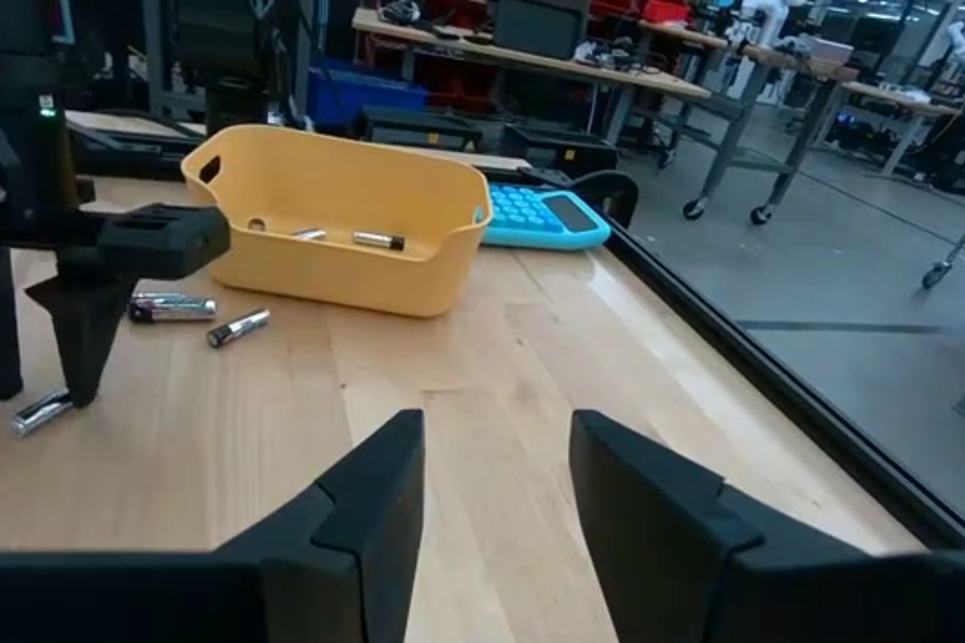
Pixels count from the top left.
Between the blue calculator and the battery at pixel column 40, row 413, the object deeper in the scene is the blue calculator.
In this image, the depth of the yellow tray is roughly 49.0 cm.
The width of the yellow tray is 19.2 cm.
